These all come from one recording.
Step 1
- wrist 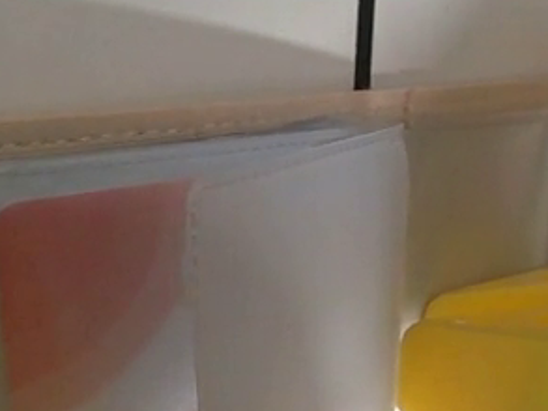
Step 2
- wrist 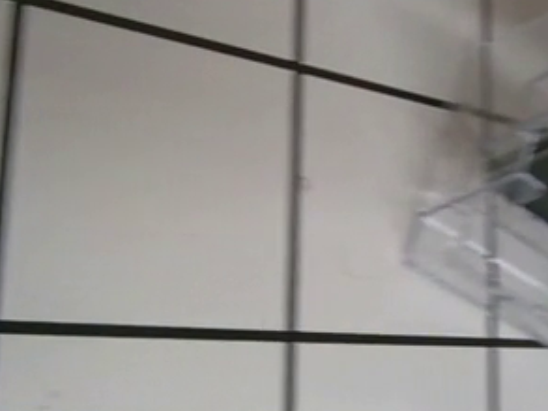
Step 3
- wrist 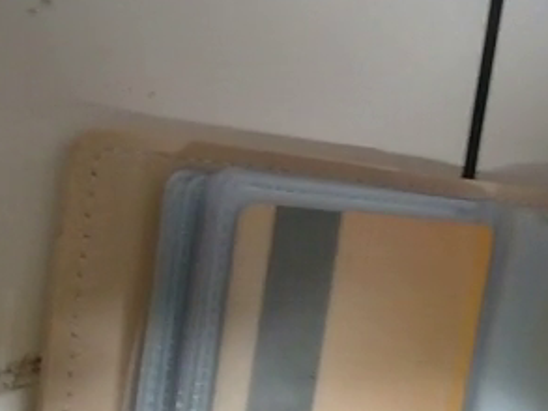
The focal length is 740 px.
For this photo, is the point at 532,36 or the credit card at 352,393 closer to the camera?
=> The credit card at 352,393
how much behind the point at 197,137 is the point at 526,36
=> 1.2 inches
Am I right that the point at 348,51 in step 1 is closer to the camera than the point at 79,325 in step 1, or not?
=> No
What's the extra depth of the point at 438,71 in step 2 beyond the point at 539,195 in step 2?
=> 1.6 inches
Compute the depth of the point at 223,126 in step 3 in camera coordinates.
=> 4.7 inches
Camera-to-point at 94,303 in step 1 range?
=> 3.9 inches
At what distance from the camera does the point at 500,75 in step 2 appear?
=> 13.2 inches
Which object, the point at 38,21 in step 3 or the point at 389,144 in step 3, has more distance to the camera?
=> The point at 389,144 in step 3
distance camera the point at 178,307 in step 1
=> 4.2 inches
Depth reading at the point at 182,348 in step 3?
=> 4.5 inches
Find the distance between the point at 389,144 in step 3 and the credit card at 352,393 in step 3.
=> 1.8 inches
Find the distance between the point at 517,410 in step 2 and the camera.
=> 12.1 inches
